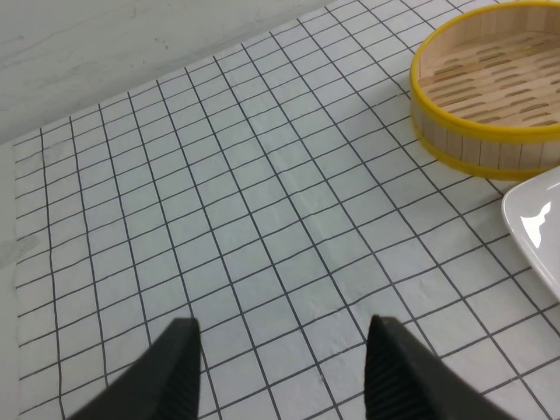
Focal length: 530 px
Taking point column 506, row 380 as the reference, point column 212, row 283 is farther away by 130 millimetres.
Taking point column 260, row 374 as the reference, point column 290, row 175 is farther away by 157 millimetres.
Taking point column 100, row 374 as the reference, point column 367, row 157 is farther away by 108 millimetres.
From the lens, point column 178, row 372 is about 107 millimetres away.
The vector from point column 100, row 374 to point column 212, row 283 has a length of 145 millimetres.
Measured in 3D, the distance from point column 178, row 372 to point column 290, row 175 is 545 millimetres.
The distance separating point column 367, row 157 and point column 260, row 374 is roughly 289 millimetres.
